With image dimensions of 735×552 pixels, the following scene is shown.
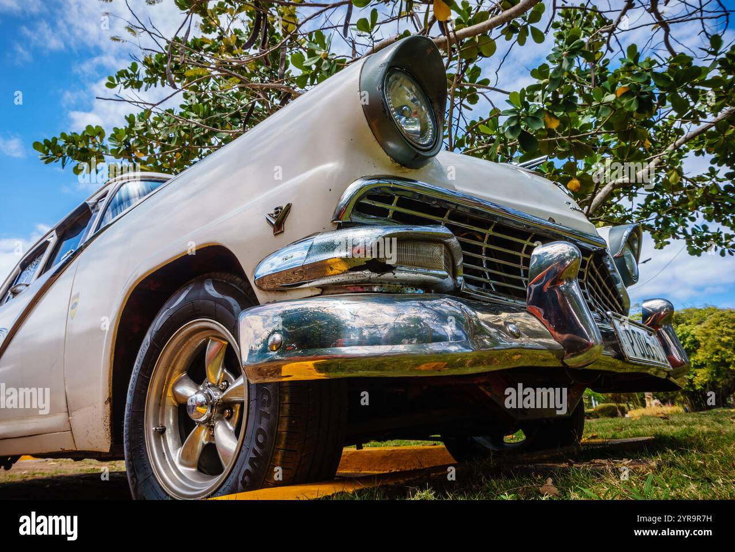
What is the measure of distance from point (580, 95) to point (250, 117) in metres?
3.08

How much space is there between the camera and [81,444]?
90.9 inches

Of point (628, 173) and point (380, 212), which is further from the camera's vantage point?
point (628, 173)

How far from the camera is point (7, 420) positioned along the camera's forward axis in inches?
108

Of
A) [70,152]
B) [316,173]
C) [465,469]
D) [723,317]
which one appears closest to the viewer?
[316,173]

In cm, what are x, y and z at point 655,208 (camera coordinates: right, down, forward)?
(339, -80, 650)

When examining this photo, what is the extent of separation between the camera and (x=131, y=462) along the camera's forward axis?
6.35 ft

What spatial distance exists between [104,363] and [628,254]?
2.43 m

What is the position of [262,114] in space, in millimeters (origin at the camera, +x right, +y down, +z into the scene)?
(-1147, -1774, 6039)

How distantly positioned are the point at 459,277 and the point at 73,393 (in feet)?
5.69

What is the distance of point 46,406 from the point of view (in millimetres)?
2485

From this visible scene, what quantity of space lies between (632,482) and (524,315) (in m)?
0.55

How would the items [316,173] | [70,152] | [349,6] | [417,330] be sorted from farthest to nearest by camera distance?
[70,152], [349,6], [316,173], [417,330]

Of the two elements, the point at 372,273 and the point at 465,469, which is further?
the point at 465,469

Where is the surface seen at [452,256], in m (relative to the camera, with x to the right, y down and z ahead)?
(0.26, -0.06, 1.67)

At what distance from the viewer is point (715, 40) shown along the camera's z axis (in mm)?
3802

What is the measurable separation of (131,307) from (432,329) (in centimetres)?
132

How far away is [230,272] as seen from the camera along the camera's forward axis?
6.34ft

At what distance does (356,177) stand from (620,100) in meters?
2.42

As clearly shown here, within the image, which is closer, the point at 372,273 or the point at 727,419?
the point at 372,273

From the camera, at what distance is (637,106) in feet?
10.6

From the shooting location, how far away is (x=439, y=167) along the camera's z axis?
1948 mm

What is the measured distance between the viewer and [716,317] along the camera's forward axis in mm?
9515
